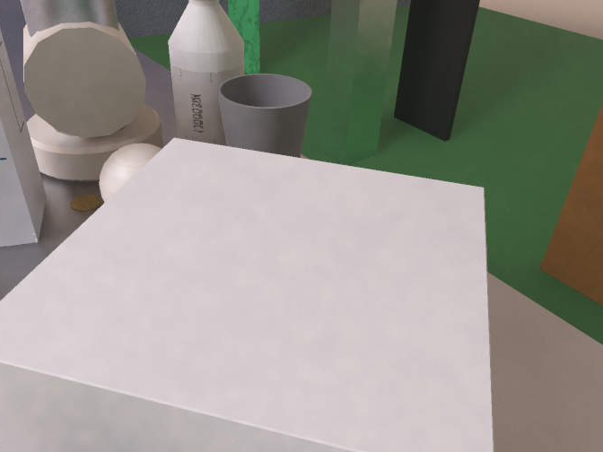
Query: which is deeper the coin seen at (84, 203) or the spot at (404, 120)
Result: spot at (404, 120)
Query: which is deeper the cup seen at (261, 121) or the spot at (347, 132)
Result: spot at (347, 132)
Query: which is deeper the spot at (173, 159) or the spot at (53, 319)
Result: spot at (173, 159)
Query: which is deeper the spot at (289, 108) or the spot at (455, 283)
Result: spot at (289, 108)
